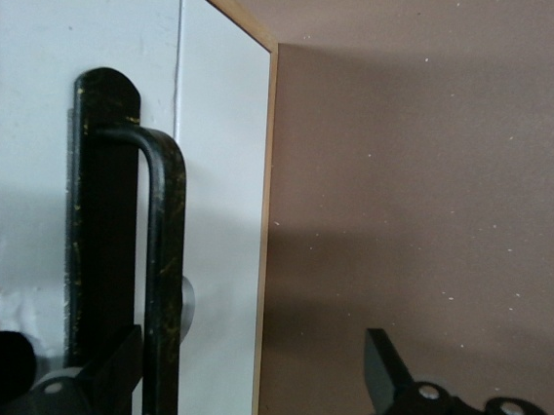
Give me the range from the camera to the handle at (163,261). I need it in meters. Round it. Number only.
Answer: 0.13
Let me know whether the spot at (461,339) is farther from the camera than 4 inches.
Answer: yes
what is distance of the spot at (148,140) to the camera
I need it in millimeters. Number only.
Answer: 128
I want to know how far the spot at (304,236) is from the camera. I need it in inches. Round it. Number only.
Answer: 11
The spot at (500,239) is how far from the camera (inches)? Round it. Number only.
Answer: 9
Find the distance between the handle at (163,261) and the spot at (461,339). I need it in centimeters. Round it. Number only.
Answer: 20
